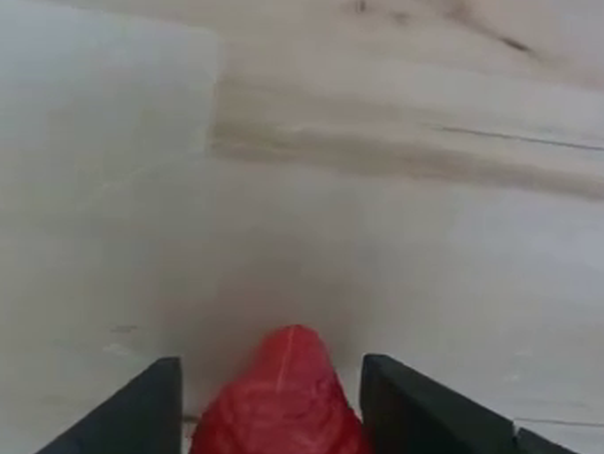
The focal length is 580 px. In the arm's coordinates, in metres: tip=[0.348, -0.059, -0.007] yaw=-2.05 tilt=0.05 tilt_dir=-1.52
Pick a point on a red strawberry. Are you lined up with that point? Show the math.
Red strawberry: pixel (280, 426)
Where the gripper would land: (274, 376)
Error right in the picture ≈ -0.002 m
Error up in the picture ≈ 0.001 m
Picture right, in the arm's axes = (cos(yaw), sin(yaw)) = (cos(-2.05), sin(-2.05)) = (-0.461, -0.887)
Picture up, in the arm's axes = (-sin(yaw), cos(yaw)) = (0.887, -0.461)
Move = error right * picture right + error up * picture up = -0.002 * (-0.461, -0.887) + 0.001 * (0.887, -0.461) = (0.002, 0.001) m
Goal = tip + move = (0.348, -0.059) + (0.002, 0.001) = (0.350, -0.058) m
Distance to move = sqrt(0.002^2 + 0.001^2) = 0.002 m
Lined up (within 0.02 m)? 0.002 < 0.02, so yes
